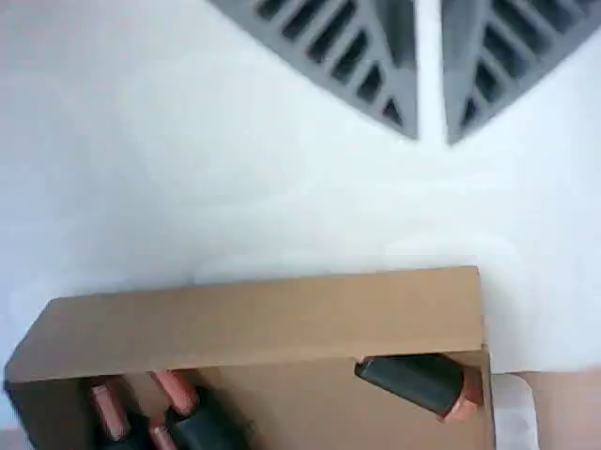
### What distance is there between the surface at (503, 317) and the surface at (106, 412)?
20.3 cm

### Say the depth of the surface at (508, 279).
19.9 cm

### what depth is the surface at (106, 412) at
21.6 cm

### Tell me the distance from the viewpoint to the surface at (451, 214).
19.0 cm

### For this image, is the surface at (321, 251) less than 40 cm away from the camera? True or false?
True

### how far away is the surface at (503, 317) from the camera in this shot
20.6 cm

